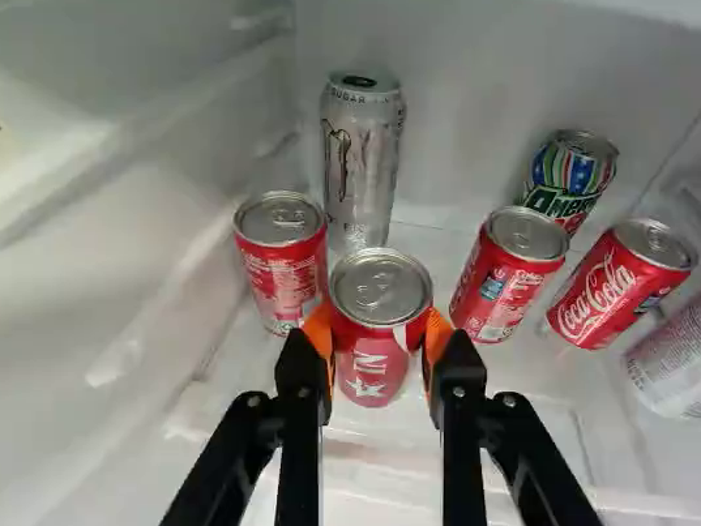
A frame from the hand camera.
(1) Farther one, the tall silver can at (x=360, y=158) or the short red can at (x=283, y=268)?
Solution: tall silver can
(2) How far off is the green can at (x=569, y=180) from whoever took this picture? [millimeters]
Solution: 247
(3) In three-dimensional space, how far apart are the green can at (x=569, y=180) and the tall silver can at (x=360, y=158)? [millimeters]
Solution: 178
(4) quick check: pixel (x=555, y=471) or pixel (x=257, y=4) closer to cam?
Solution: pixel (x=555, y=471)
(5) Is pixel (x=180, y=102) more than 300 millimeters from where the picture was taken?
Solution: no
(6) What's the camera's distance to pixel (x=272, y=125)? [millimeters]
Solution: 273
